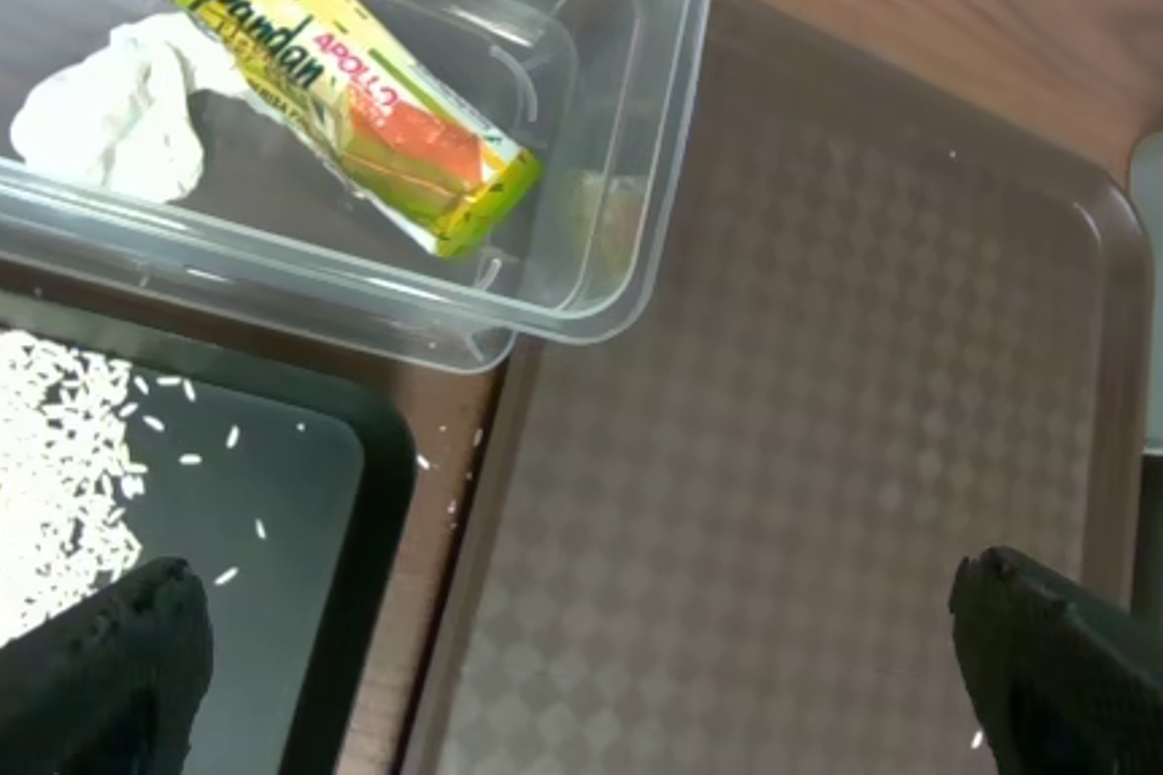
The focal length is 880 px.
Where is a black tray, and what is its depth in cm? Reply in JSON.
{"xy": [290, 533], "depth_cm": 28.2}
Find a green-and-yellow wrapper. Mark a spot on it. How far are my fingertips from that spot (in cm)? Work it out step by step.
Where the fingertips would meet: at (568, 601), depth ~ 9.5 cm
Green-and-yellow wrapper: at (341, 68), depth ~ 28.8 cm
Ahead = object depth - fingertip depth = 28.8 - 9.5 = 19.3 cm
Right of the fingertips ~ -7.7 cm
Down from the fingertips ~ -10.7 cm
Straight-line distance = sqrt(ahead**2 + right**2 + down**2) = sqrt(19.3**2 + (-7.7)**2 + (-10.7)**2) = 23.4 cm
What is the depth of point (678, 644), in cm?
32.3
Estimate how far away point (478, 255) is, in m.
0.311
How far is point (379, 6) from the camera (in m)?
0.316
